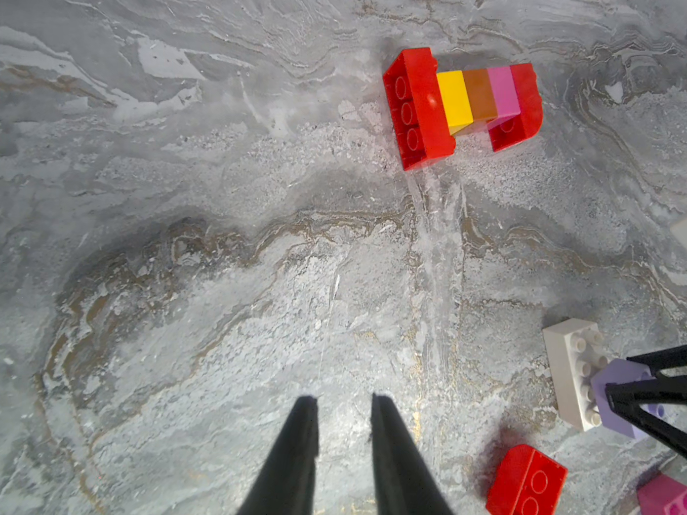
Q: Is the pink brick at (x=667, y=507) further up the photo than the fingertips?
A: No
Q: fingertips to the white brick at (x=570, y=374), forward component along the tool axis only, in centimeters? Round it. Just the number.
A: 10
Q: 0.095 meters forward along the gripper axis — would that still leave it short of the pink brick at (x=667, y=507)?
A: No
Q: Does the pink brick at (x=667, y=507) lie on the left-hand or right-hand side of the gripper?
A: right
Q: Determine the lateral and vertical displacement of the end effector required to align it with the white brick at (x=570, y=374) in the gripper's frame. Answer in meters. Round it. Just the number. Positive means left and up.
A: [-0.16, -0.10]
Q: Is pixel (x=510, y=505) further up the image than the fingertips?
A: No
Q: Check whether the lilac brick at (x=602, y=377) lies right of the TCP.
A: Yes
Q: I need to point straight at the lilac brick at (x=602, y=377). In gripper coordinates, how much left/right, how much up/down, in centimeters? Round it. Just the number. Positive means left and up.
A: [-18, -10]
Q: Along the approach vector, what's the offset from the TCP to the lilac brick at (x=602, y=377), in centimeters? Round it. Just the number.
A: 10
